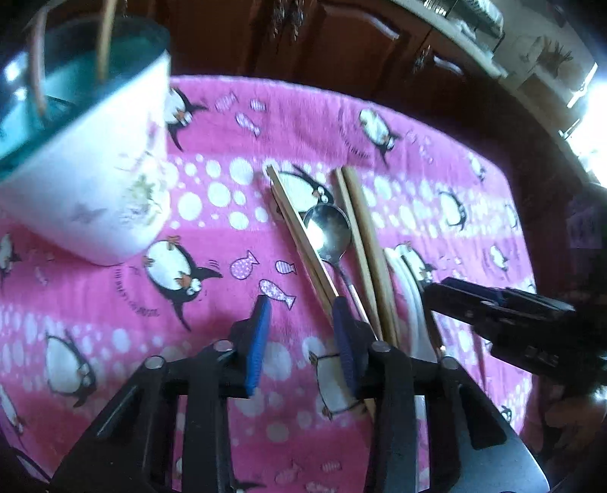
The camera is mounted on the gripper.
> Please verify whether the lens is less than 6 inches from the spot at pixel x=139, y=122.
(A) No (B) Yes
(B) Yes
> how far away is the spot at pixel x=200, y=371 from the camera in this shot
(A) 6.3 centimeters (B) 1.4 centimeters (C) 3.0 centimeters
(A) 6.3 centimeters
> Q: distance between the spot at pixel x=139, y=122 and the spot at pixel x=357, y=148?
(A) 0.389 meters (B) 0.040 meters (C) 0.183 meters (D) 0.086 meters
(C) 0.183 meters
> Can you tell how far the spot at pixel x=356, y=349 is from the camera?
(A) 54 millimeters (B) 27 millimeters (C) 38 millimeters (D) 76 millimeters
(D) 76 millimeters
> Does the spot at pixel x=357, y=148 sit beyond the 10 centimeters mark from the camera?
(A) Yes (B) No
(A) Yes
